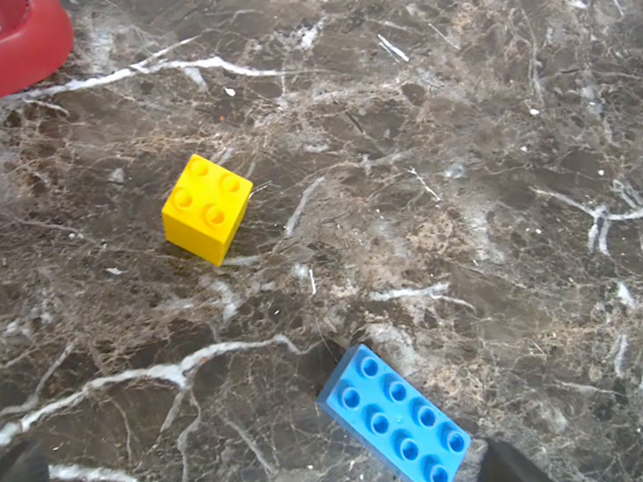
**If a crop box centered on the small blue brick at [369, 400] were slid until it was centered on the yellow brick at [205, 209], would it slide left or right?
(A) left
(B) right**
(A) left

**Would the yellow brick at [205, 209] get closer to the centre if the camera's view shifted right?
(A) no
(B) yes**
(A) no

